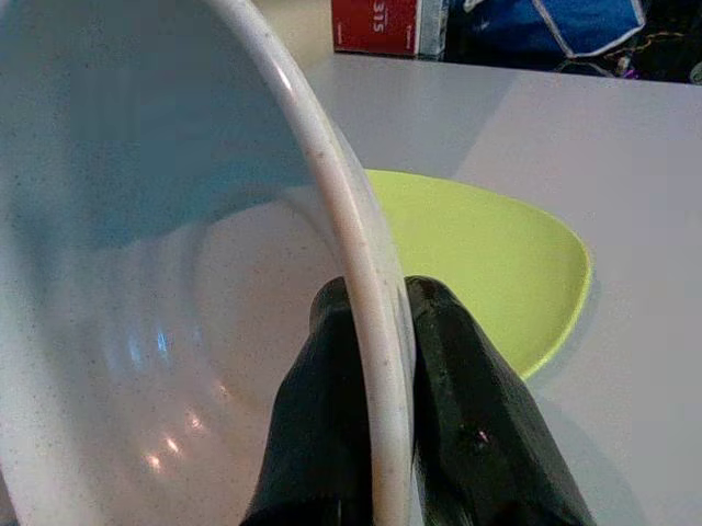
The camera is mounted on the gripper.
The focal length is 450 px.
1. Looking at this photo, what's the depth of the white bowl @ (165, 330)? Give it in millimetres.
approx. 158 mm
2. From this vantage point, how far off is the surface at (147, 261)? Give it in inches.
approx. 6.0 in
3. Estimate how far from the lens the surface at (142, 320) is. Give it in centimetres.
approx. 15.8 cm
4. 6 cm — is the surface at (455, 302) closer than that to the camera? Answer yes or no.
no
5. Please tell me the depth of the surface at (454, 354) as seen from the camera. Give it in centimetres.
approx. 6.7 cm
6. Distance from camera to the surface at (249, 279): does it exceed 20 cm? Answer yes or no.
no
